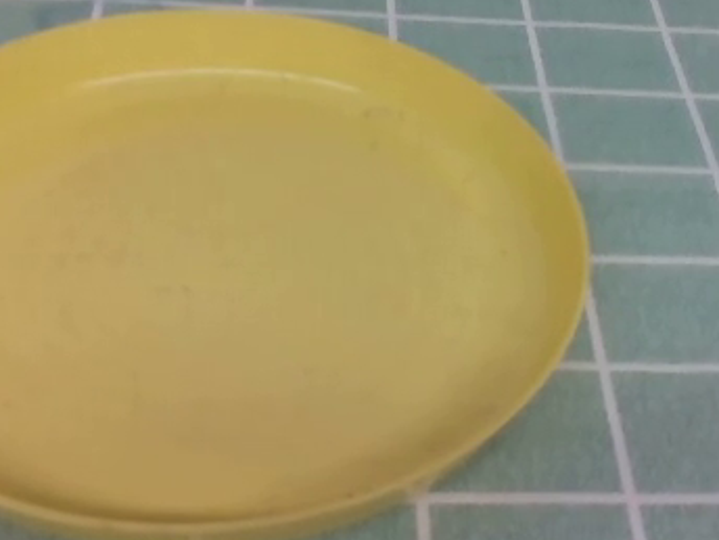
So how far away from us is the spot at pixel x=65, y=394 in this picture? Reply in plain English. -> In this image, the depth of the spot at pixel x=65, y=394 is roughly 30.0 centimeters.
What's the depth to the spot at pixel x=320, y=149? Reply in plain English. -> From the viewpoint of this photo, the spot at pixel x=320, y=149 is 36.9 centimeters away.
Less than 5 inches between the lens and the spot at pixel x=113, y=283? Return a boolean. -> False
